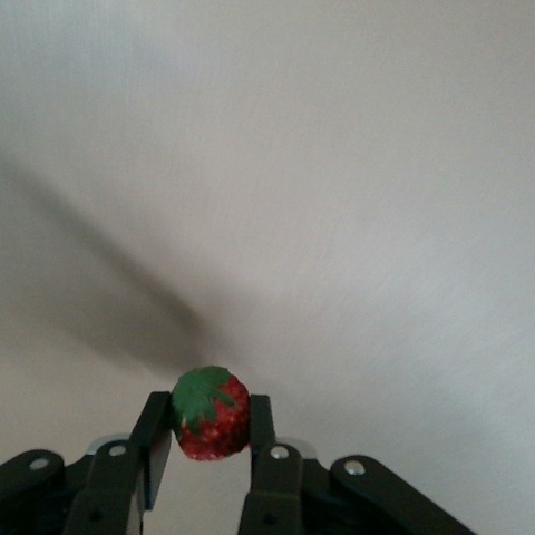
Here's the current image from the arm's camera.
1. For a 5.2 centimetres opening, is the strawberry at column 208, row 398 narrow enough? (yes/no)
Yes
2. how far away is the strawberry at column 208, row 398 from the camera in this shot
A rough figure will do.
Roughly 14 centimetres
